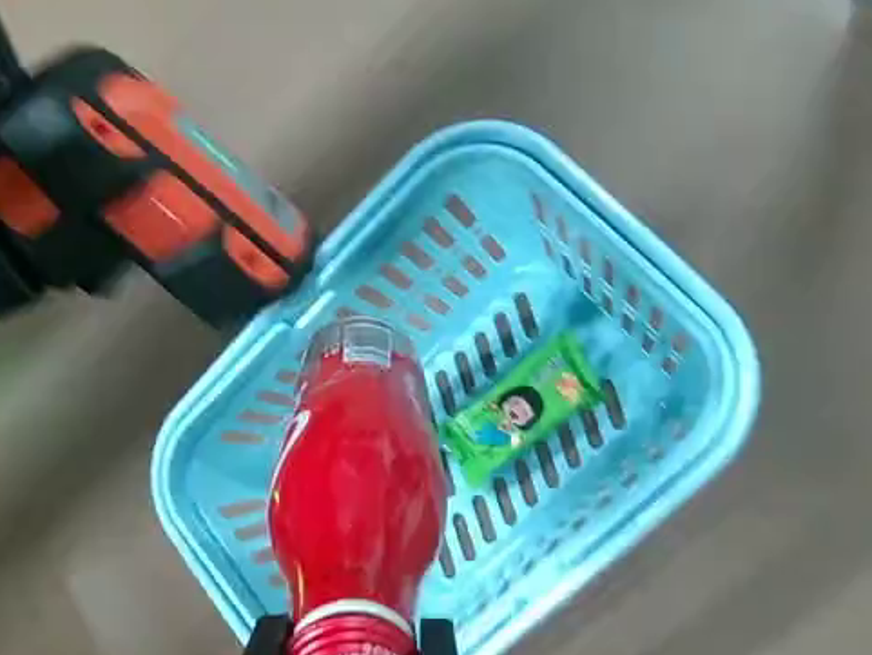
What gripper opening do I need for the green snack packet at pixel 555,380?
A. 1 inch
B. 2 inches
B.
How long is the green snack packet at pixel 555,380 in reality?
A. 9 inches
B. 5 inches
B.
